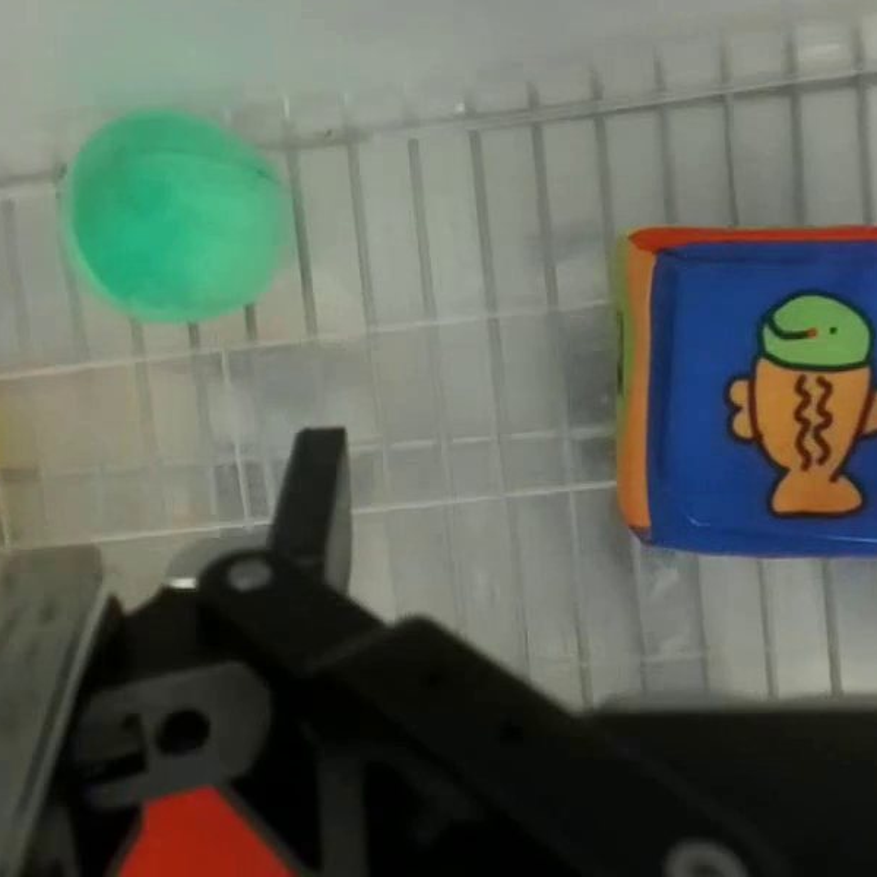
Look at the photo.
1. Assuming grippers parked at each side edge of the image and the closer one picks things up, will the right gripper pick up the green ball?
No.
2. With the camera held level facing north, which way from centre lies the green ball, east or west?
West.
